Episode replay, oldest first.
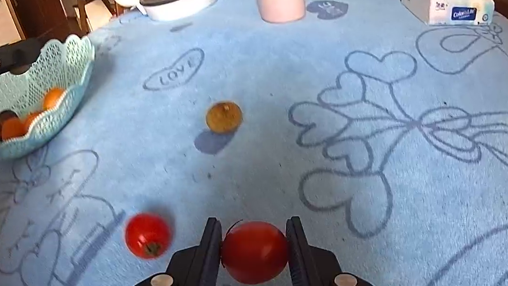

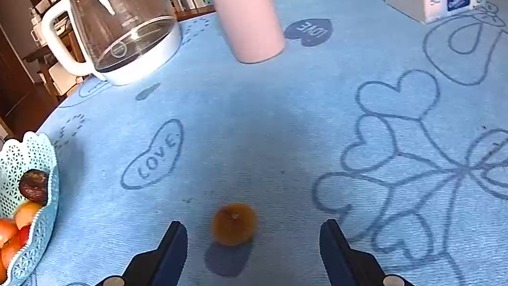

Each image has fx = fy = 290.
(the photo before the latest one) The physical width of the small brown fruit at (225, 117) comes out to 0.03 m.
